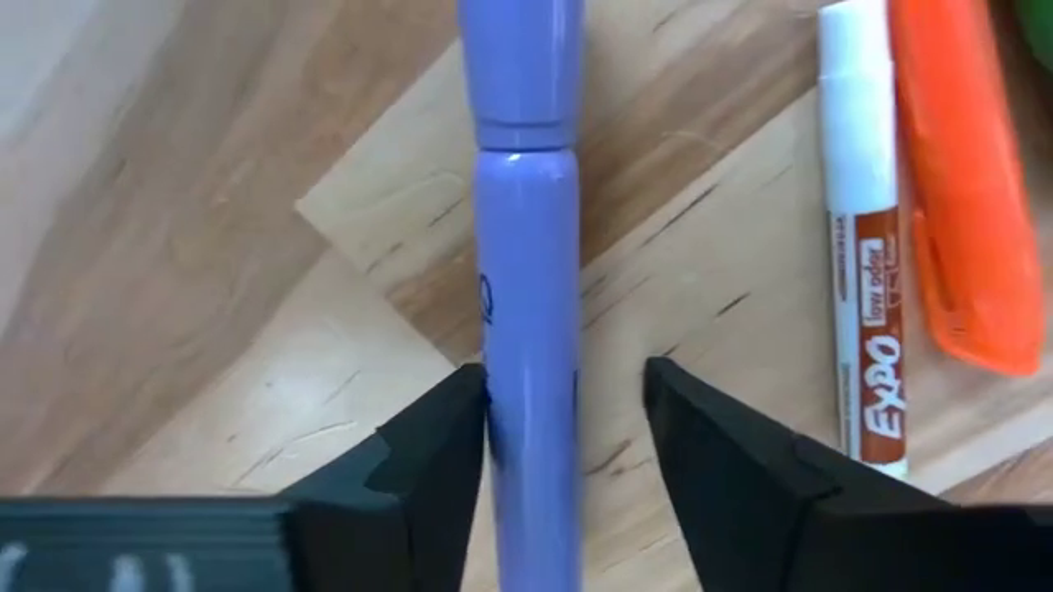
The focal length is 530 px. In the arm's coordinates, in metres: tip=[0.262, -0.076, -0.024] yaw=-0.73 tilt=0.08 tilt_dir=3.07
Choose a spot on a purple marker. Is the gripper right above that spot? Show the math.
Purple marker: at (527, 247)
Spot straight below the gripper: (579, 393)
Gap right in the picture: about -0.008 m
Gap up in the picture: about 0.039 m
Picture right, in the arm's axes = (cos(yaw), sin(yaw)) = (cos(-0.73), sin(-0.73)) = (0.745, -0.667)
Picture up, in the arm's axes = (-sin(yaw), cos(yaw)) = (0.667, 0.745)
Move = gap right * picture right + gap up * picture up = -0.008 * (0.745, -0.667) + 0.039 * (0.667, 0.745) = (0.020, 0.034) m
Goal = tip + move = (0.262, -0.076) + (0.020, 0.034) = (0.282, -0.042) m
Distance to move = sqrt(0.020^2 + 0.034^2) = 0.039 m
Lined up (within 0.02 m)? 0.039 >= 0.02, so no
